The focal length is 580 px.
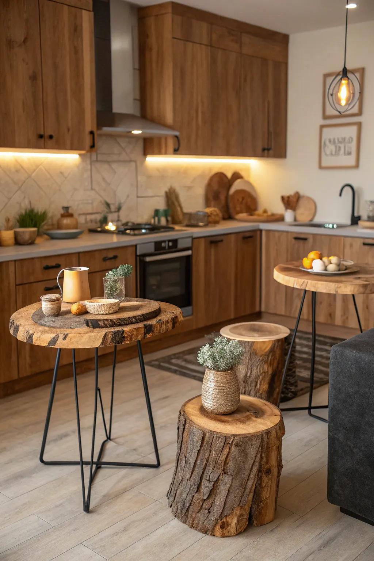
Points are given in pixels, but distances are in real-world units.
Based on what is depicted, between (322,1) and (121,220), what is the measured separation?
2361mm

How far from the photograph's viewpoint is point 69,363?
155 inches

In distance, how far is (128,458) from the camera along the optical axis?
2875 millimetres

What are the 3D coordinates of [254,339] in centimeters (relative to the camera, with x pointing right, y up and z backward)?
(36, -32, -314)

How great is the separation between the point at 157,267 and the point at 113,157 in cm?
107

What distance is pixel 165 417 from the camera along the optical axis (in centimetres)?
338

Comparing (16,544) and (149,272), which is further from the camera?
(149,272)

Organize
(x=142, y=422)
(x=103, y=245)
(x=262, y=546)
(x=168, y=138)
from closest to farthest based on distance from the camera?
(x=262, y=546) < (x=142, y=422) < (x=103, y=245) < (x=168, y=138)

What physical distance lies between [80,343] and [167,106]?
321 centimetres

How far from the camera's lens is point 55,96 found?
13.0 feet

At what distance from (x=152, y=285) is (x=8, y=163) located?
1362mm

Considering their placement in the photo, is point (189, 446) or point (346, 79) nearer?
point (189, 446)

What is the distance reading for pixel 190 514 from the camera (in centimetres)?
229

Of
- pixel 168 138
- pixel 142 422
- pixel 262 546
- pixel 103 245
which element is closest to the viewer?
pixel 262 546

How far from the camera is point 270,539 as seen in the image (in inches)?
87.9

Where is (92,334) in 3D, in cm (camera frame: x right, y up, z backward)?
(-34, -20, -211)

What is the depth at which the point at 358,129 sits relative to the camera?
209 inches

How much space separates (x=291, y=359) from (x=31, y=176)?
7.50ft

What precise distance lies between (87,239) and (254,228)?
1.80 m

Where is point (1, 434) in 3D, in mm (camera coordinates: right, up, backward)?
(-1003, -831, -3162)

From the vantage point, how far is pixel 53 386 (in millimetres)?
2584

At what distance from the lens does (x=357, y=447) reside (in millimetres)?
2234
